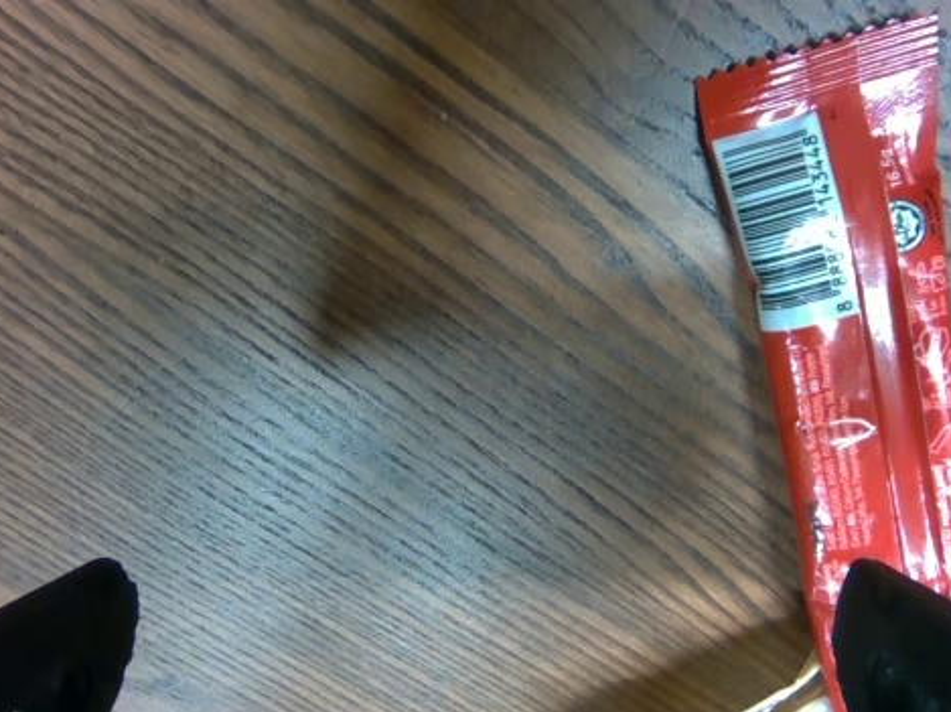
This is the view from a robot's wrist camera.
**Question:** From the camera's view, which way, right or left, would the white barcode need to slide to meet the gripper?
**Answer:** left

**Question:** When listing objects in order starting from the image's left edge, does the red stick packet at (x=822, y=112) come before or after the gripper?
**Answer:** after

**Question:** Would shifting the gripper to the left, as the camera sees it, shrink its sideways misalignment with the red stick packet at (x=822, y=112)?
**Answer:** no

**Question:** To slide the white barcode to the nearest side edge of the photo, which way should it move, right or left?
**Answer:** right

